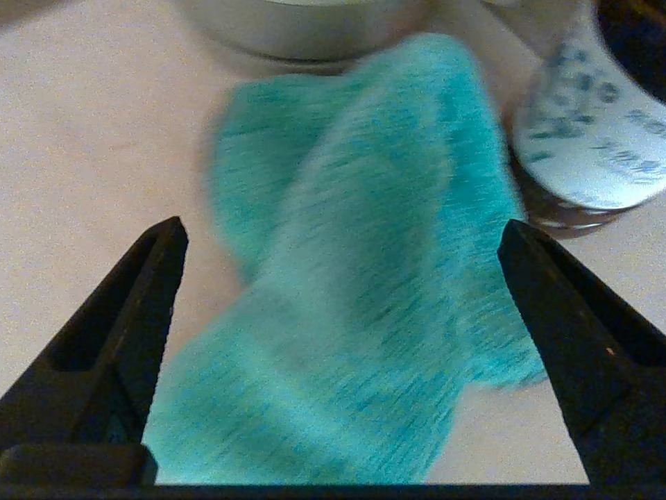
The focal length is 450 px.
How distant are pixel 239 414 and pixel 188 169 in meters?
0.13

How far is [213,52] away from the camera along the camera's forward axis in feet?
0.80

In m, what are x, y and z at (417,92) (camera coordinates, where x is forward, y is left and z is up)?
(0.143, -0.026, 0.050)

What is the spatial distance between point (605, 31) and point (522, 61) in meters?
0.13

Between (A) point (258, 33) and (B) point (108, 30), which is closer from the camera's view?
(A) point (258, 33)

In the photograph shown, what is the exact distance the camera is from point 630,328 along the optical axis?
8.9 centimetres

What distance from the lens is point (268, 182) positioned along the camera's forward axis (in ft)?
0.59

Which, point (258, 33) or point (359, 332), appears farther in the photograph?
point (258, 33)

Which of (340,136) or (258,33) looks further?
(258,33)

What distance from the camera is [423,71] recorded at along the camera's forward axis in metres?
0.14

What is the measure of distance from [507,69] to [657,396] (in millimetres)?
213

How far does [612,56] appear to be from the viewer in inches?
4.93

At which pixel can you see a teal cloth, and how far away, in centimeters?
[349, 264], 14.1 centimeters

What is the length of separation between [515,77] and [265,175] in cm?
15.3

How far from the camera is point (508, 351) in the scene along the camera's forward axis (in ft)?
0.57

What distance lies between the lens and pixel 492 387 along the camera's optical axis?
19.1 centimetres

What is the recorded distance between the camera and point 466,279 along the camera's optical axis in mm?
180

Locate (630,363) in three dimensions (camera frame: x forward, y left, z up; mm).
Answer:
(79, -51, -20)
